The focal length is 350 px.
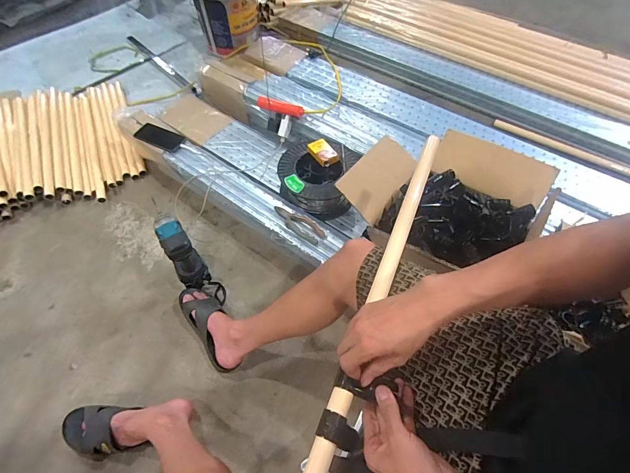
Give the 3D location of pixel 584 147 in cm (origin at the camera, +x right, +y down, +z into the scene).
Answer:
(97.4, -32.0, 126.9)

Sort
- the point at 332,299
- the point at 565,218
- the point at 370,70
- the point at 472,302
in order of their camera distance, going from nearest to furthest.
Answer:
1. the point at 472,302
2. the point at 332,299
3. the point at 565,218
4. the point at 370,70

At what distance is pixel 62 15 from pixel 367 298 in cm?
237.2

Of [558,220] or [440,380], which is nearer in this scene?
[440,380]

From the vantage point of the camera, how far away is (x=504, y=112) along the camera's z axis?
4.520ft

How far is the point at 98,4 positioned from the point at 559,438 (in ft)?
8.578

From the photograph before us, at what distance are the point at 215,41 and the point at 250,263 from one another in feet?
3.648

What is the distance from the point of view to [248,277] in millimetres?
1042

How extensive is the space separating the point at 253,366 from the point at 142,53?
5.064 feet

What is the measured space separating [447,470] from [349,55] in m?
1.616

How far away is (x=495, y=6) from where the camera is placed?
6.493 feet

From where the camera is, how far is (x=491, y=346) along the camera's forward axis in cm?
44.8

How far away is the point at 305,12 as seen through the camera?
5.606 feet

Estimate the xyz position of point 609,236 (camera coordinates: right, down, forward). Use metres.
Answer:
(0.303, 0.001, 0.360)

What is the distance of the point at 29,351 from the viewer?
2.986 feet

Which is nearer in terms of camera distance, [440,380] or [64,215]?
[440,380]

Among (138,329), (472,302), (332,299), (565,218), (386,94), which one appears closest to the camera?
(472,302)

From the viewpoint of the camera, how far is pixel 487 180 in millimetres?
910

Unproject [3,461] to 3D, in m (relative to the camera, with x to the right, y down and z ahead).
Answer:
(-0.696, 0.503, 0.782)

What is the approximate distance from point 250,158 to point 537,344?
0.981 metres

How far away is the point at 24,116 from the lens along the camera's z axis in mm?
1307

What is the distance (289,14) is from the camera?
1.702 meters

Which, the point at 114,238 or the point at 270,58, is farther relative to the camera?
the point at 270,58
